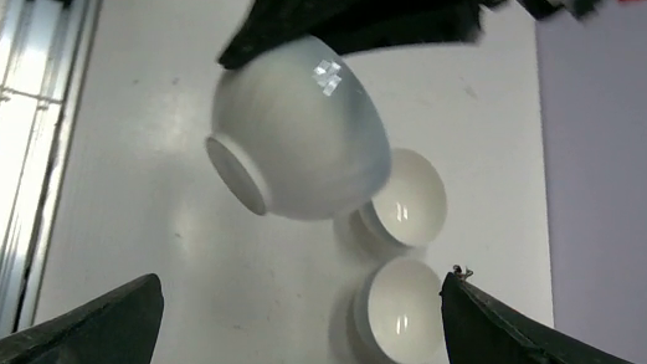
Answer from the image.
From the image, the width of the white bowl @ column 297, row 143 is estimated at 0.089 meters.
